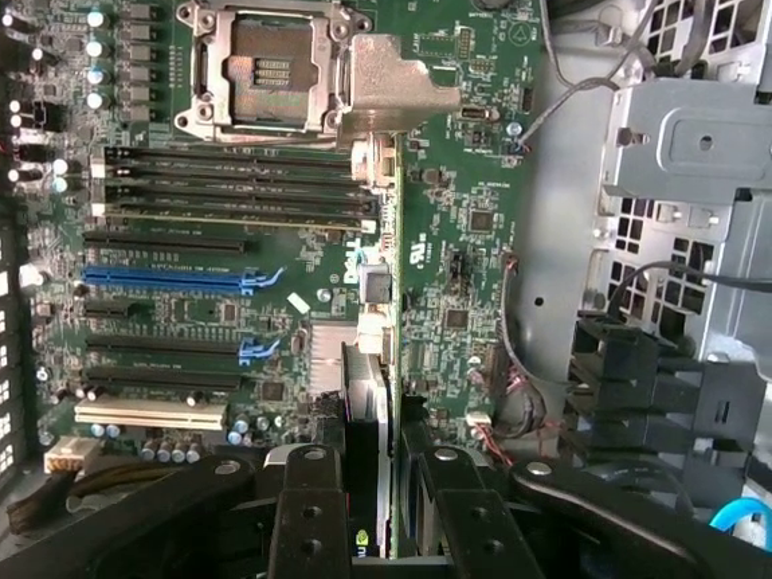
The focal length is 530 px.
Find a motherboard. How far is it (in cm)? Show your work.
Pixel: (269, 165)
Edges: (19, 202), (520, 202)
Size in the image = 520 − 19 = 501 px
Real size ≈ 28.3 cm
Distance from the camera = focal length × real size / size in the image = 530 × 28.3 / 501 = 29.9 cm
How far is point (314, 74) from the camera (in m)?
0.282
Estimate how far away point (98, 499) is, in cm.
28.6
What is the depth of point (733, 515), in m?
0.235
